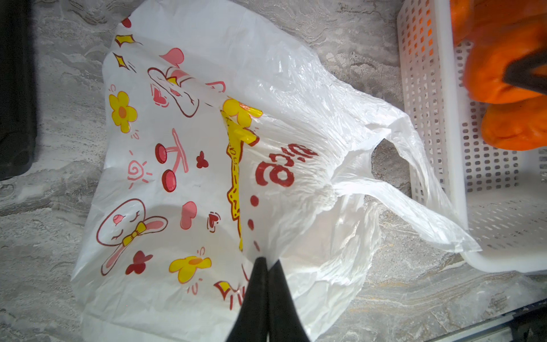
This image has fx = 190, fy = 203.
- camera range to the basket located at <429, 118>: 22.9 cm
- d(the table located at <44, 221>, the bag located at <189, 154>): 22.0 cm
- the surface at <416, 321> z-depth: 29.5 cm
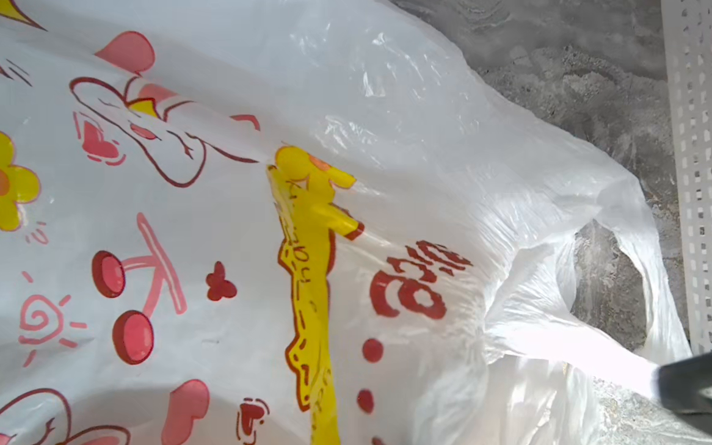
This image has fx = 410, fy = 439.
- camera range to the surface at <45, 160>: 21.5 cm
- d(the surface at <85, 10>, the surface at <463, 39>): 20.9 cm
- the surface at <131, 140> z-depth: 21.8 cm
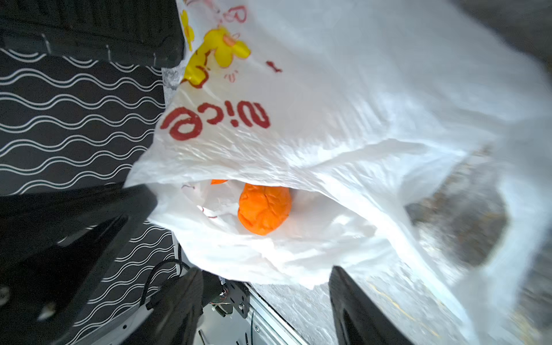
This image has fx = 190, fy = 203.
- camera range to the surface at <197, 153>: 13.5 cm
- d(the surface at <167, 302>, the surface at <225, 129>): 10.1 cm
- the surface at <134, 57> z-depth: 33.8 cm
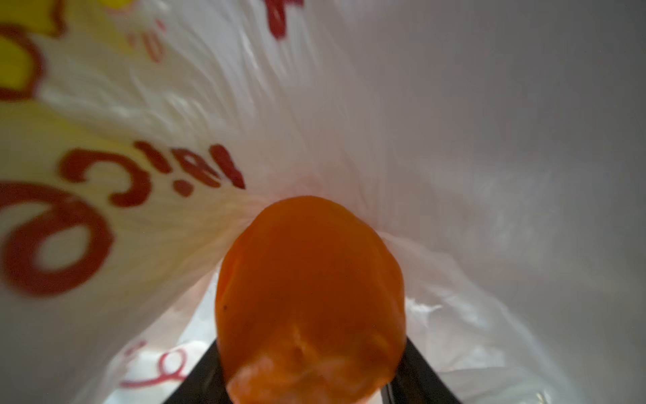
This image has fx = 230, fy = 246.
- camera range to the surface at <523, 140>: 11.3 cm
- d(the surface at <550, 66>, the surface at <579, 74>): 1.1 cm
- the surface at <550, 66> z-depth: 10.3 cm
